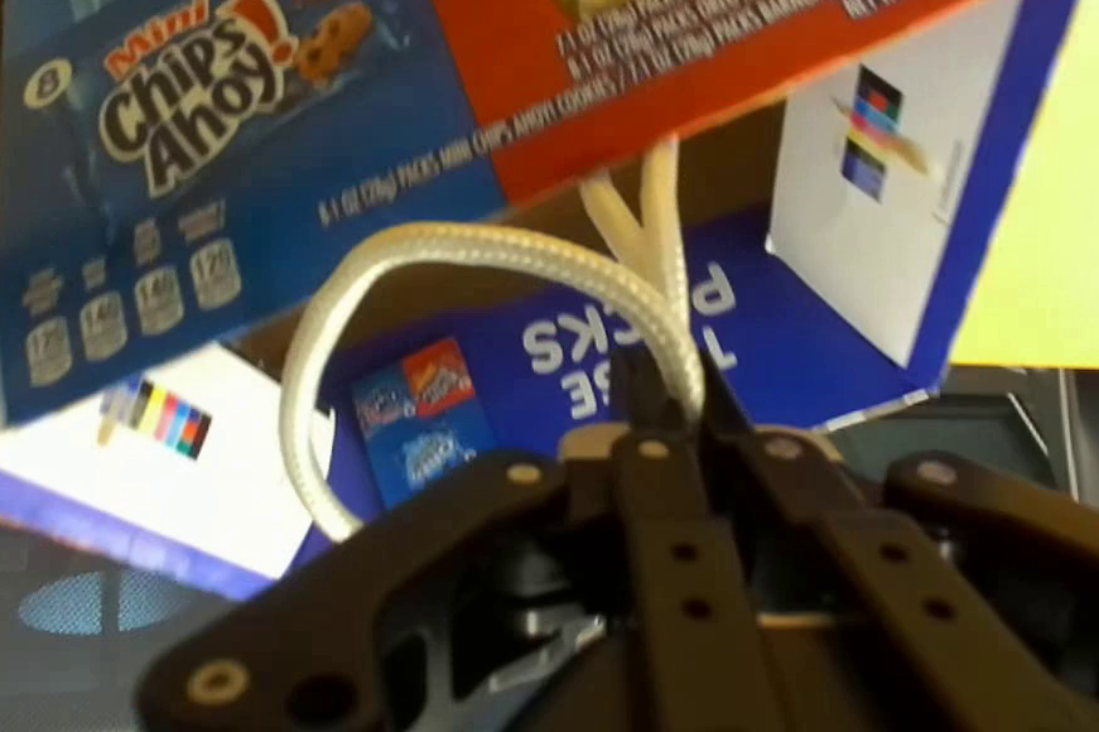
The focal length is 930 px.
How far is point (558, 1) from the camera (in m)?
0.206
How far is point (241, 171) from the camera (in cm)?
21.2
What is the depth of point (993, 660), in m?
0.079
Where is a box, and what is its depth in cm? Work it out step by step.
Pixel: (361, 27)
Edges: (0, 120), (1029, 125)
Size in the image = √((1029 − 0)² + (125 − 120)²) = 1029 px
Real size ≈ 25.6 cm
Distance = focal length × real size / size in the image = 930 × 25.6 / 1029 = 23.1 cm
